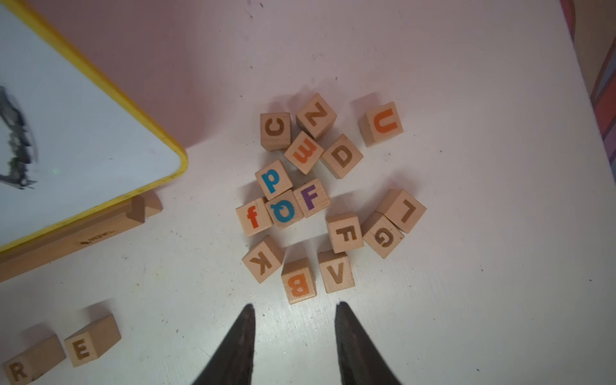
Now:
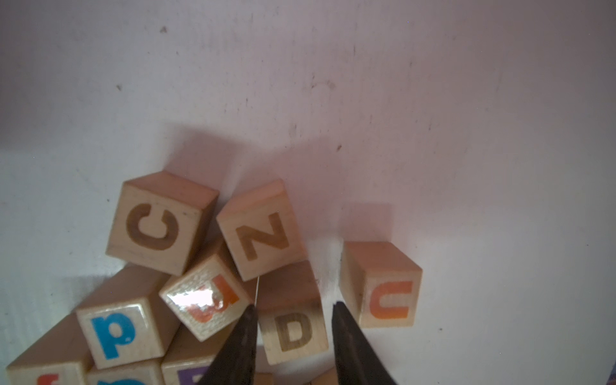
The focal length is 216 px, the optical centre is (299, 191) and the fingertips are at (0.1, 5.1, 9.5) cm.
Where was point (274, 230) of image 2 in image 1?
[319, 109]
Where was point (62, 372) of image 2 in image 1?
[256, 204]
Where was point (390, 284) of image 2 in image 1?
[380, 113]
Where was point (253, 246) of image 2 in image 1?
[313, 119]
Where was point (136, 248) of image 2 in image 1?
[271, 137]
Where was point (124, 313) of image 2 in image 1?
[273, 169]
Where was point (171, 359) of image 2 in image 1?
[296, 188]
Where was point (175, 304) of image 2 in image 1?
[291, 157]
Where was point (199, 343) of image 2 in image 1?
[305, 176]
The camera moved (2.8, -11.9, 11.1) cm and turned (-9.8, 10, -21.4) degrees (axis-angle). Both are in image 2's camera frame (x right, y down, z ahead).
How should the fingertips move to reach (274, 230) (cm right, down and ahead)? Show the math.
Match in image 1: (319, 109)
Lens distortion: small, but non-square pixels can throw off triangulation
Depth by eye ≈ 8.9 cm
Right of the camera = (x - centre x) × depth / focal length = (274 - 299) × 8.9 / 216 = -1.0 cm
Down from the camera = (y - centre y) × depth / focal length = (230 - 191) × 8.9 / 216 = 1.6 cm
From the fingertips = (right, down, depth) - fingertips = (-1.0, 1.6, 8.9) - (0.1, 5.1, 9.5) = (-1.1, -3.5, -0.6) cm
Is that point where the fingertips would close? no
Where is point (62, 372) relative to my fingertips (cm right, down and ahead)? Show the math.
Match in image 1: (256, 204)
Lens distortion: small
With the camera's turn undone = (256, 204) rotated by (9.8, -10, 21.4) degrees = (220, 142)
Shift in y = 142 - 372 = -230 px
Pixels from centre = 142 - 191 = -49 px
Depth = (focal length × move down - pixels from centre × move ahead) / shift = (216 × (-11.9) - (-49) × 11.1) / (-230) = (-2570.4 - (-543.9)) / (-230) = -2026.5 / (-230) = 8.8 cm
Right of the camera ≈ -9.7 cm
Down from the camera ≈ 6.9 cm
From the fingertips = (right, down, depth) - fingertips = (-9.7, 6.9, 8.8) - (0.1, 5.1, 9.5) = (-9.8, 1.8, -0.7) cm
Is that point where the fingertips would close? no
